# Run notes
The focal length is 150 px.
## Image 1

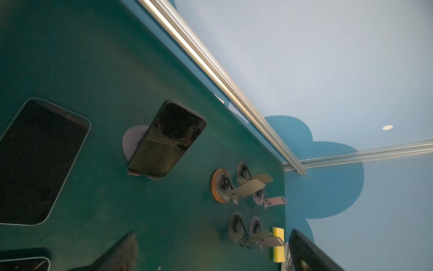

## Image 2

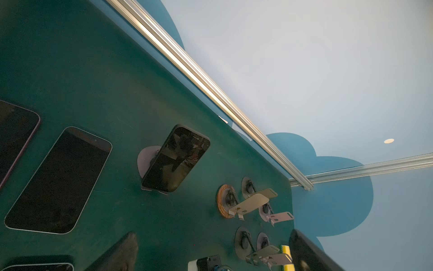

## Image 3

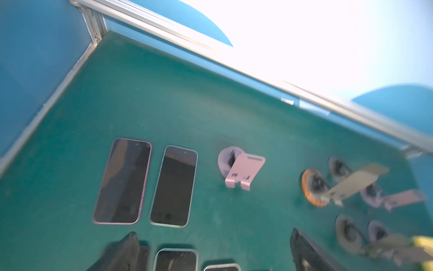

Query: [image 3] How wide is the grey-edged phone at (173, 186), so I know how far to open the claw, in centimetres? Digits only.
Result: 7.1
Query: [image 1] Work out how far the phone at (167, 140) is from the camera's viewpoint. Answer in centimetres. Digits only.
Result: 23.2
